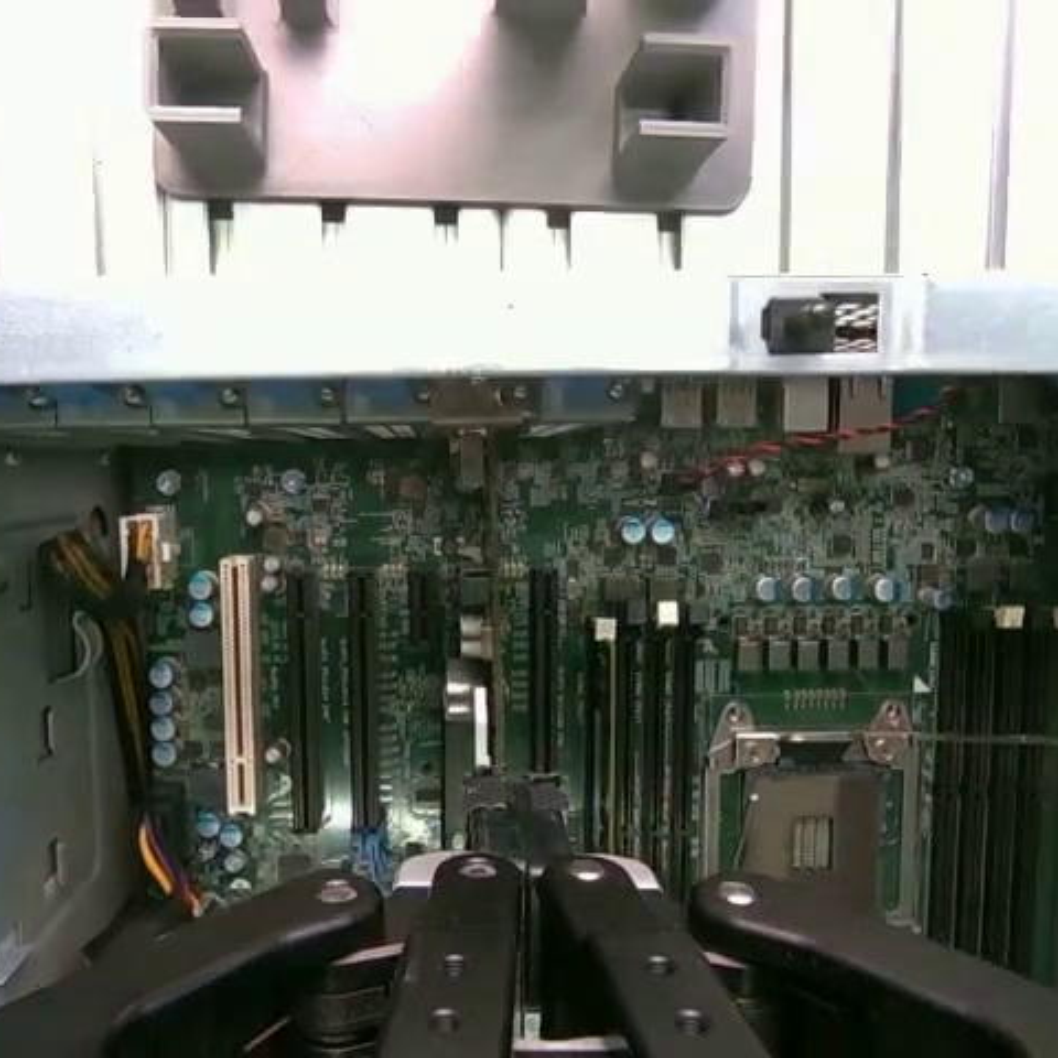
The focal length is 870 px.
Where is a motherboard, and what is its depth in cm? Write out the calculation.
Pixel: (671, 616)
Opposite edges: (150, 653), (937, 653)
Size in the image = 937 - 150 = 787 px
Physical size ≈ 27.3 cm
Depth = focal length × physical size / size in the image = 870 × 27.3 / 787 = 30.2 cm
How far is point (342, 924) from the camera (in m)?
0.10
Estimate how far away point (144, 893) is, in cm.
27.9
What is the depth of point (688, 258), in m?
0.31
